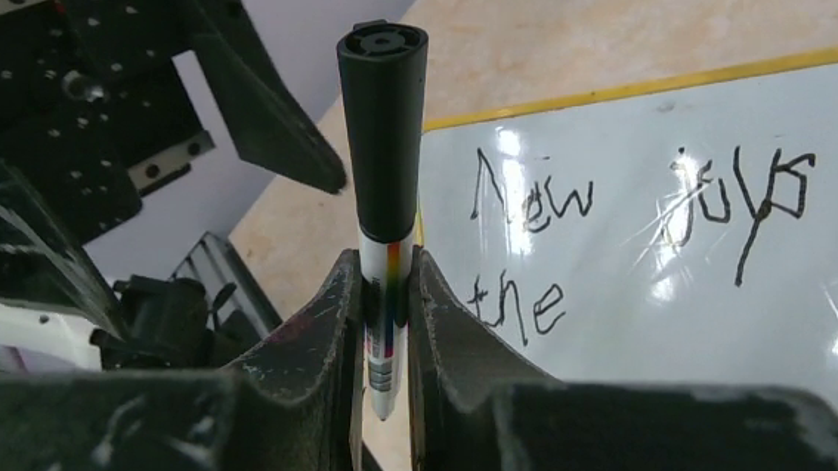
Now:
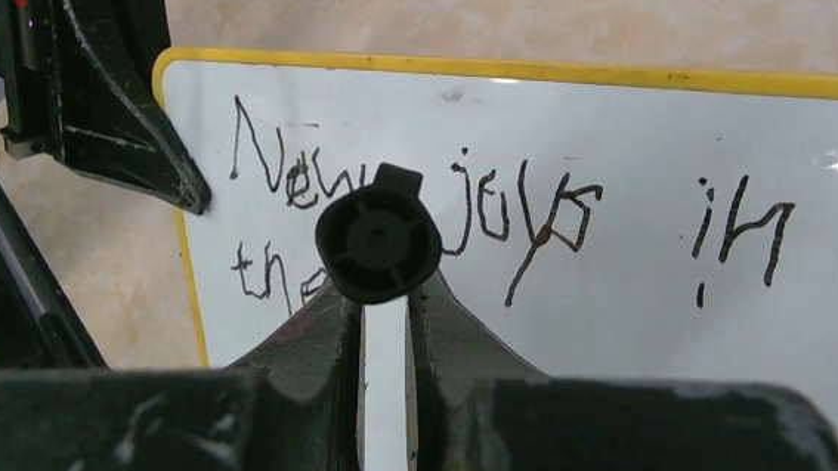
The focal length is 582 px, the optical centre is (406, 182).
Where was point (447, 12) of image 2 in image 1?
[637, 77]
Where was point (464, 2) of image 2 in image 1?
[653, 65]
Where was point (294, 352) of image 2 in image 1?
on the gripper
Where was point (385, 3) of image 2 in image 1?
[574, 80]
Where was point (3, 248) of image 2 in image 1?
[258, 327]
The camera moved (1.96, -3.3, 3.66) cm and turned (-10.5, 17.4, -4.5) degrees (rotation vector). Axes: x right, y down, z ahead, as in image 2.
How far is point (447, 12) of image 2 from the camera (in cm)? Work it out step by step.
In image 1: (637, 77)
Lens distortion: small
Corrected for the turn = (637, 77) rotated by (10.5, -17.4, 4.5) degrees = (466, -15)
Disparity in y = -15 - 12 = -27 px
Pixels from centre = -15 - 182 = -197 px
Depth = (focal length · move down - pixels from centre · move ahead) / disparity = (582 · (-3.3) - (-197) · 3.66) / (-27) = (-1920.6 - (-721.02)) / (-27) = -1199.58 / (-27) = 44.4 cm
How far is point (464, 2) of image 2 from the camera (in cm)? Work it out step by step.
In image 1: (653, 65)
Lens distortion: small
Corrected for the turn = (653, 65) rotated by (10.5, -17.4, 4.5) degrees = (482, -25)
Disparity in y = -25 - 2 = -27 px
Pixels from centre = -25 - 182 = -207 px
Depth = (focal length · move down - pixels from centre · move ahead) / disparity = (582 · (-3.3) - (-207) · 3.66) / (-27) = (-1920.6 - (-757.62)) / (-27) = -1162.98 / (-27) = 43.1 cm
